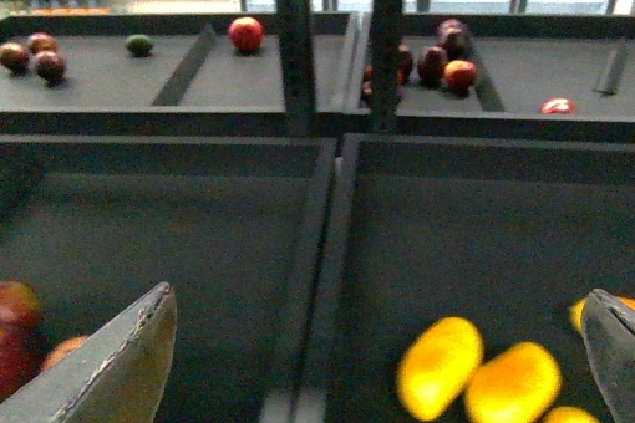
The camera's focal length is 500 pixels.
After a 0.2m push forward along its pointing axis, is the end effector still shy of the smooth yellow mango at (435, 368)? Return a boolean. true
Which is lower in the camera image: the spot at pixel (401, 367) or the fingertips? the spot at pixel (401, 367)
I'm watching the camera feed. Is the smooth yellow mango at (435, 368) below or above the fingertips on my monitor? below
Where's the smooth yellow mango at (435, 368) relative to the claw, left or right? right
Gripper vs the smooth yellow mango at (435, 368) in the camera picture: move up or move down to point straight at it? down
